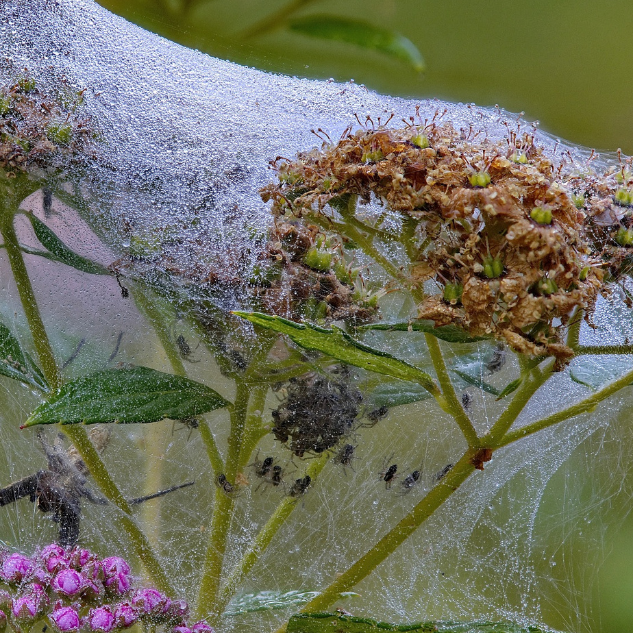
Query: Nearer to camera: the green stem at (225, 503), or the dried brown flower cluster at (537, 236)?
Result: dried brown flower cluster
